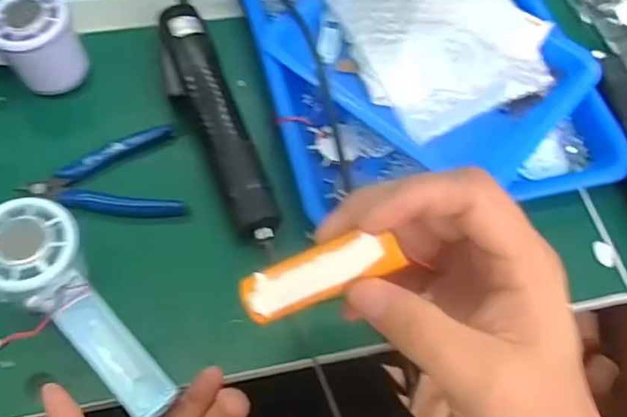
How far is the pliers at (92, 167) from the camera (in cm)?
42.4
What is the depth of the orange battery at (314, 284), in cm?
24.8
